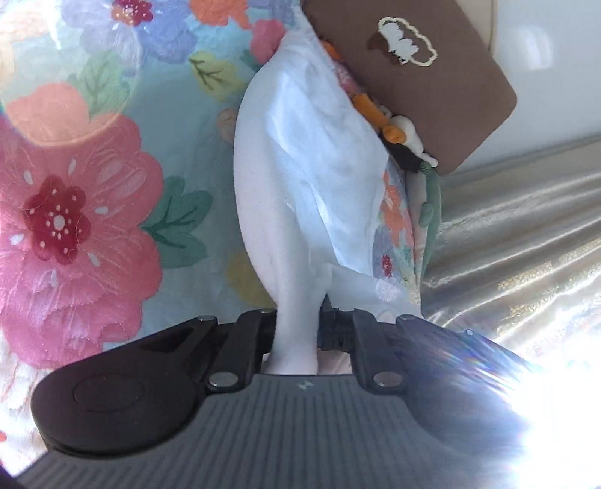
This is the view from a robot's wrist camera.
real distance the surface at (527, 155) to the surface at (201, 61) ... 1.31m
depth reading for the quilt seen at (94, 188) ... 0.14m
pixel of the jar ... jar not found
which nearer the surface at (264, 320) vs the surface at (469, 254) ... the surface at (264, 320)
